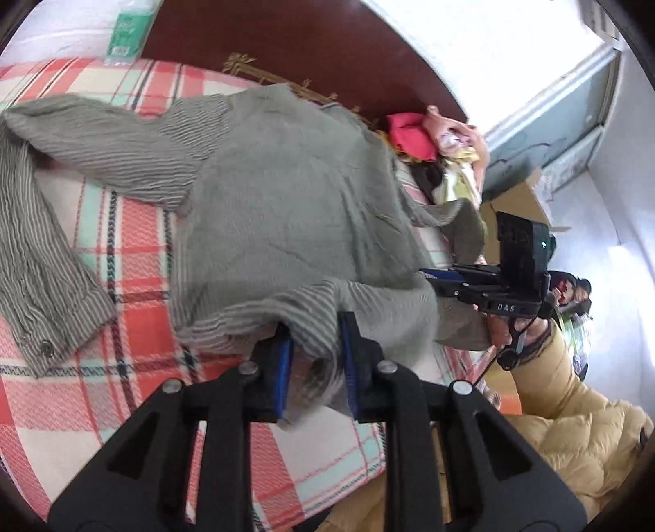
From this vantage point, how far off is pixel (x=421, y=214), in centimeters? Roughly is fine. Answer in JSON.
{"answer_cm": 45}
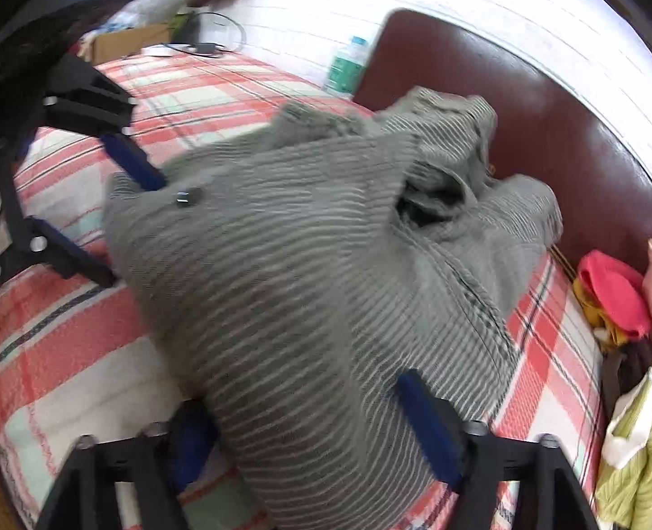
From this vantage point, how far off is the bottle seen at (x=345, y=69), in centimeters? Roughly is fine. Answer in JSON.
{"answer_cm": 48}
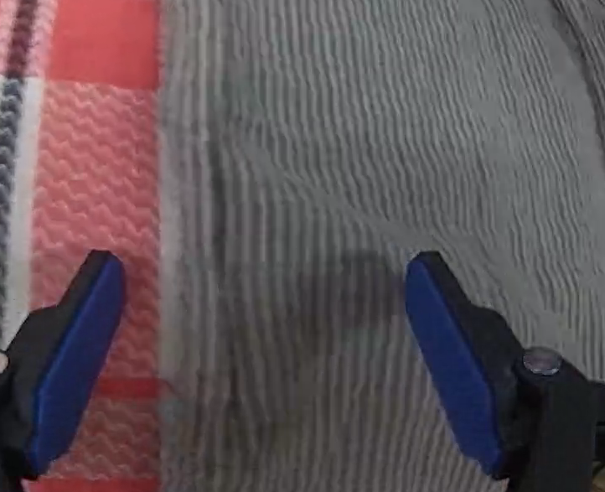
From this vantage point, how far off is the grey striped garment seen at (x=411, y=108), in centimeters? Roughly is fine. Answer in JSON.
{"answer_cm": 17}
